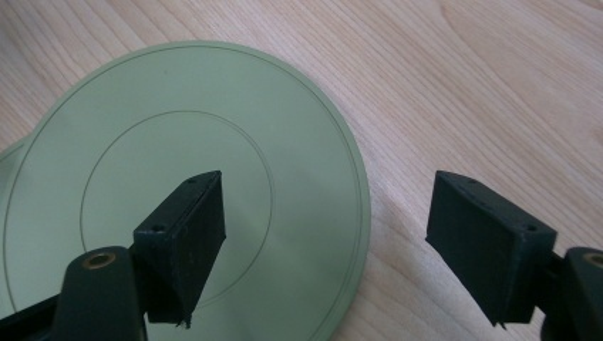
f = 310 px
Taking 20 cm as the threshold, is the surface at x=424, y=247 beyond it from the camera? Format: JSON
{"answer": false}
Guess how far the surface at x=54, y=57 is from the lens. In centimeters, please. Format: JSON
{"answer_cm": 16.9}
How far is the surface at x=322, y=215 from me, looking through this camera? In centimeters, please. Format: JSON
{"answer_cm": 12.5}
